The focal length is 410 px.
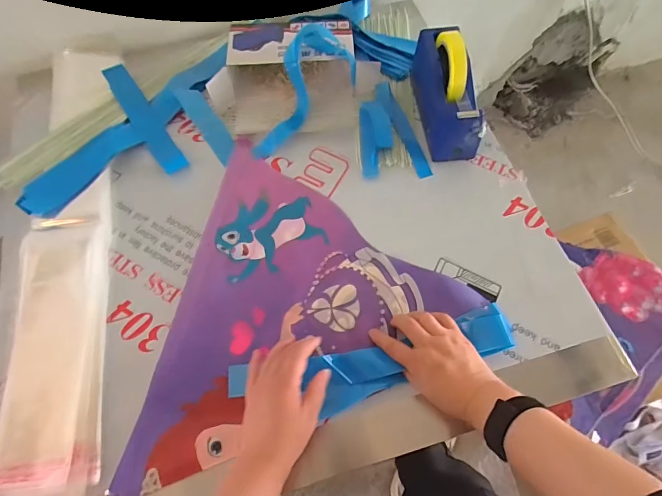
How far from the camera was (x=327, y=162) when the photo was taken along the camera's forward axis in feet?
2.200

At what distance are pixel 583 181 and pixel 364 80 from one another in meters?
0.841

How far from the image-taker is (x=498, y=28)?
109.0 cm

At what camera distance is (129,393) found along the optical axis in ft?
1.668

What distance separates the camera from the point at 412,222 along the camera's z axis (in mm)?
642

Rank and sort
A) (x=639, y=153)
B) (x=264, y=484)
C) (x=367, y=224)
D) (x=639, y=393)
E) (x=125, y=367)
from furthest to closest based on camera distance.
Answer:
1. (x=639, y=153)
2. (x=639, y=393)
3. (x=367, y=224)
4. (x=125, y=367)
5. (x=264, y=484)

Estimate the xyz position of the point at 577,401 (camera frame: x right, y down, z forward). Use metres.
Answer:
(0.464, 0.289, 0.778)

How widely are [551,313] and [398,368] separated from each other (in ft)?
0.737

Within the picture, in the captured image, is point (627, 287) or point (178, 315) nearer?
point (178, 315)

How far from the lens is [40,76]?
2.509 feet

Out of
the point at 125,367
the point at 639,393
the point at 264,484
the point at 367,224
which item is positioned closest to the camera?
the point at 264,484

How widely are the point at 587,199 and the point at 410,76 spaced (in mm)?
761

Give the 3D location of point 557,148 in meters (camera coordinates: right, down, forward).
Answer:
(0.667, -0.295, 1.217)

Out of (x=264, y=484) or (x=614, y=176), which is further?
(x=614, y=176)

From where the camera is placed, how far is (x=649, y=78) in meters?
1.262

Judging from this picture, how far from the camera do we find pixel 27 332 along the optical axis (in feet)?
1.728

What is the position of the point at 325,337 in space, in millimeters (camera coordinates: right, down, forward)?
(-7, 118, 543)

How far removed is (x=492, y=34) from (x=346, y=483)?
3.780 ft

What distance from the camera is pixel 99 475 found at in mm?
471

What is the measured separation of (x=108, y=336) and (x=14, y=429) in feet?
0.454

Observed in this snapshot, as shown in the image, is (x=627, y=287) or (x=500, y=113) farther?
(x=500, y=113)

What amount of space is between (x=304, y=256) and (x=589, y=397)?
0.611 metres

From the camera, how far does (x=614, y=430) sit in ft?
2.614
